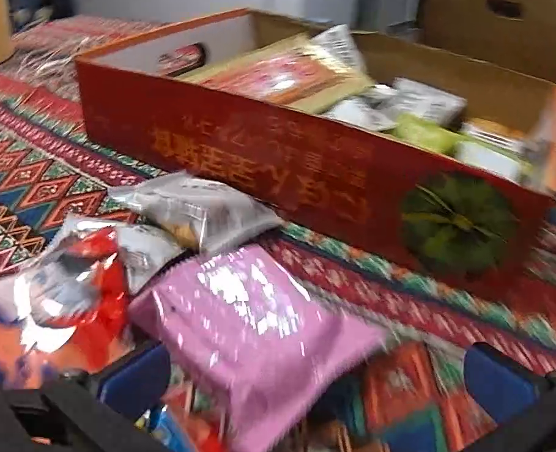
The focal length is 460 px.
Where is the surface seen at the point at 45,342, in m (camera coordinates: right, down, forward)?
(-0.085, 0.041, 0.146)

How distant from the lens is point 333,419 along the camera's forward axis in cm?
16.6

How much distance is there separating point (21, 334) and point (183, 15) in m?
3.420

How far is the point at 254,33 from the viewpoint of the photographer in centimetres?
46.8

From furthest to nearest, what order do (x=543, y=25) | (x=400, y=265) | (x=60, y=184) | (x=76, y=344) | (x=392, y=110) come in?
(x=543, y=25) → (x=392, y=110) → (x=60, y=184) → (x=400, y=265) → (x=76, y=344)

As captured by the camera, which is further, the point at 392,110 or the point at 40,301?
the point at 392,110

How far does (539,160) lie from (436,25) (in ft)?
2.891

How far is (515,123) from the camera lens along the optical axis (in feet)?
1.185

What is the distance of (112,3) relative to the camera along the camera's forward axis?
3.405 meters

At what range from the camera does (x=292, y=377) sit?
16.2 centimetres

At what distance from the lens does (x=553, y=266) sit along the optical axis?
24.2 centimetres

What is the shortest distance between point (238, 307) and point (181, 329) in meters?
0.026

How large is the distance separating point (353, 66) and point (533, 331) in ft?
0.940

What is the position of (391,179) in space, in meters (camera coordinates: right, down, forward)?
(0.054, -0.023, 0.213)

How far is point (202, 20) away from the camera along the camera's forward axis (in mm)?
407

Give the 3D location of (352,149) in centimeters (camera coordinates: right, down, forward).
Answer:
(3.6, -3.7, 21.6)

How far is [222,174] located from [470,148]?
0.596ft

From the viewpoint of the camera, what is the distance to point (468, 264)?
21.3cm

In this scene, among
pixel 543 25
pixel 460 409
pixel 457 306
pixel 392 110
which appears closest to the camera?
pixel 460 409

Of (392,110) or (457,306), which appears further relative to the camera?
(392,110)

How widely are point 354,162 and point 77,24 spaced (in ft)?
2.402

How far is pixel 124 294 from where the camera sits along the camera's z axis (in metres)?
0.174

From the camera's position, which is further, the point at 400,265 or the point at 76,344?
the point at 400,265
